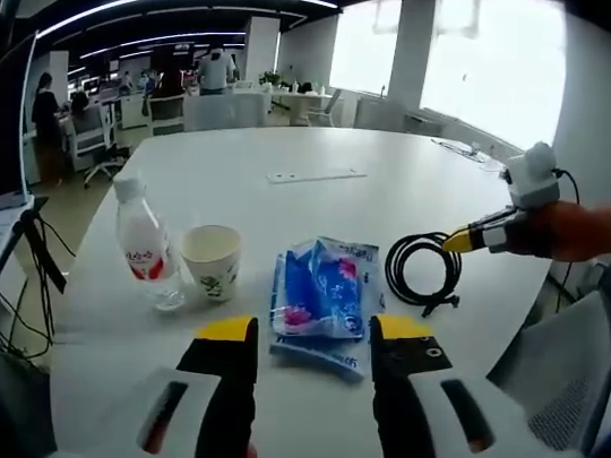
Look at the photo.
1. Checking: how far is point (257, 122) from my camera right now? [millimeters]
1158 millimeters
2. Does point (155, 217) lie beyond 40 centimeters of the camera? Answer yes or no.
No
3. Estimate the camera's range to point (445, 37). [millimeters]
1861 millimeters
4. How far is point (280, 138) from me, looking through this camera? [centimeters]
92.4 centimeters
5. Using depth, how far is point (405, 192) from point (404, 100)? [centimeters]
289.2 centimeters
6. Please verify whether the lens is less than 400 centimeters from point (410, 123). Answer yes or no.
Yes
